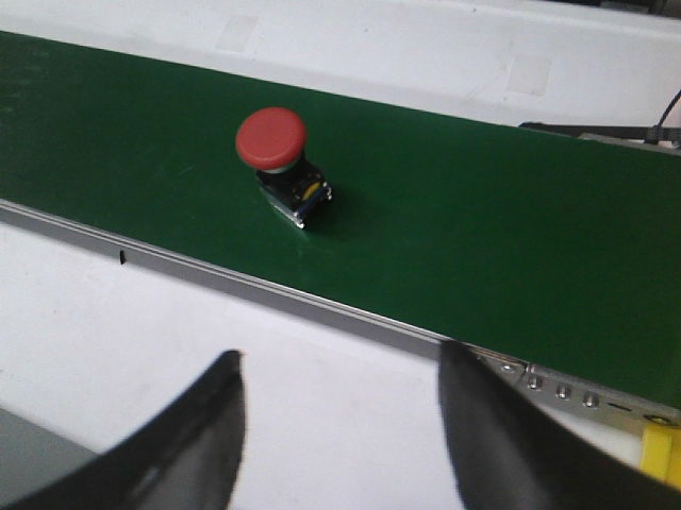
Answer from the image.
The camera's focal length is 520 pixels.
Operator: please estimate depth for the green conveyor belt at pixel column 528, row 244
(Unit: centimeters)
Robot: The camera is 30.4 centimeters from the green conveyor belt at pixel column 528, row 244.
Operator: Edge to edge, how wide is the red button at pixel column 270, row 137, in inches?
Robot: Roughly 1.5 inches.
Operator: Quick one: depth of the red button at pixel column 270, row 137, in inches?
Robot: I'd say 11.1 inches.
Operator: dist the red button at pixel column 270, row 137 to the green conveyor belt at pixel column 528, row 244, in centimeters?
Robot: I'd say 15.9 centimeters.
